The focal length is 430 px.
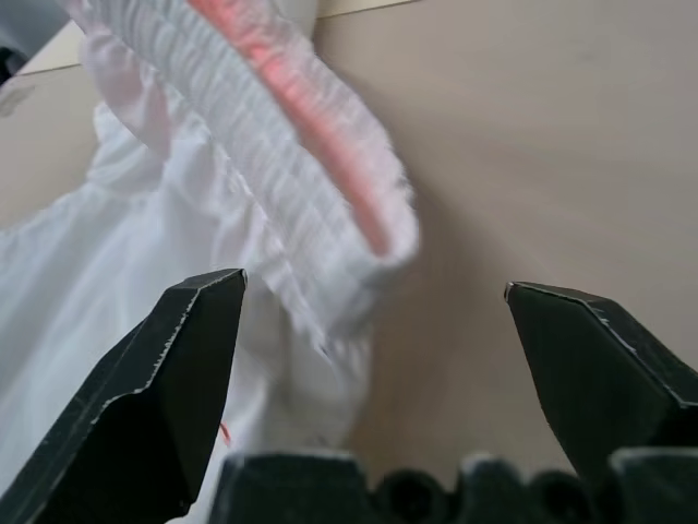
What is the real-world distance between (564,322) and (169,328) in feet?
0.222

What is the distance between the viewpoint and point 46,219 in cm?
26.4

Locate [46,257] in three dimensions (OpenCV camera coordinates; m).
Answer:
(-0.170, -0.003, 0.243)

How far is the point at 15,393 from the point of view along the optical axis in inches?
8.06

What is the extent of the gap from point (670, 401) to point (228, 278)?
0.244ft

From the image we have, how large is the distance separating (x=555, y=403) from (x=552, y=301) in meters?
0.019

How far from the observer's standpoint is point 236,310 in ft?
0.293

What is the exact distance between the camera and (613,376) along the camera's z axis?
65 mm

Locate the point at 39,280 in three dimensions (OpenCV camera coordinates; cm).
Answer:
(-16.7, 1.0, 23.5)

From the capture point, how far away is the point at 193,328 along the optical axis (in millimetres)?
67

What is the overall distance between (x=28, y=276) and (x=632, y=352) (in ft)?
0.922

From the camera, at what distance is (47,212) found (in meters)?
0.269

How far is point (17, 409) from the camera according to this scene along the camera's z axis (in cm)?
19.7

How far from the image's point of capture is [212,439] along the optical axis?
0.242 feet

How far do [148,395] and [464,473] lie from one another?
1.76 inches

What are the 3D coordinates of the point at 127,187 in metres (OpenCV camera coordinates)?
(-0.127, -0.044, 0.251)

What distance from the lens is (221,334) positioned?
8.0 cm
